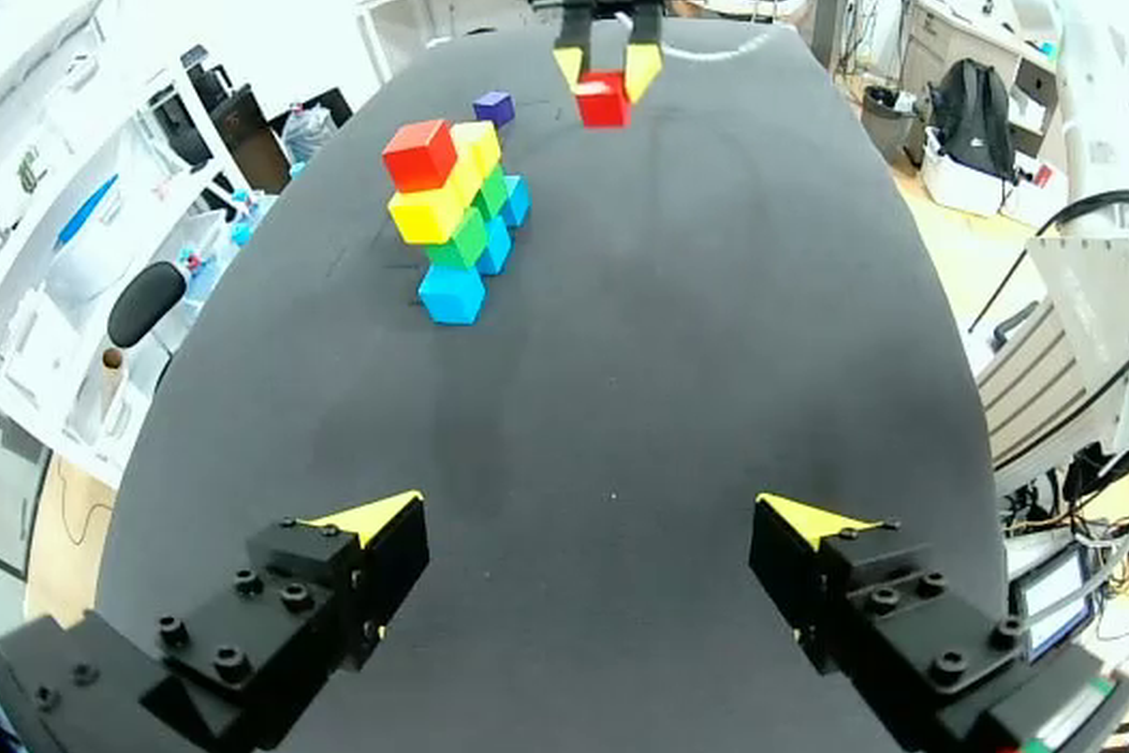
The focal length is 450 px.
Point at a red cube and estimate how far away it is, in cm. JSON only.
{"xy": [421, 155], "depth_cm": 21.8}
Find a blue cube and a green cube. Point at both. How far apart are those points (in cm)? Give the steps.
Blue cube: pixel (449, 292), depth ≈ 27.0 cm
Green cube: pixel (464, 245), depth ≈ 26.7 cm
Offset across the image ≈ 3.0 cm
Depth offset = 27.0 − 26.7 = 0.3 cm
Total distance = √(offset across the image² + depth offset²) = √(3.0² + 0.3²) = 3.0 cm
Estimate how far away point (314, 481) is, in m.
0.235
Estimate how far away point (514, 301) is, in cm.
30.0
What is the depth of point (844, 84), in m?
1.970
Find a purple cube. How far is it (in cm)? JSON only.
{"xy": [492, 106], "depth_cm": 42.6}
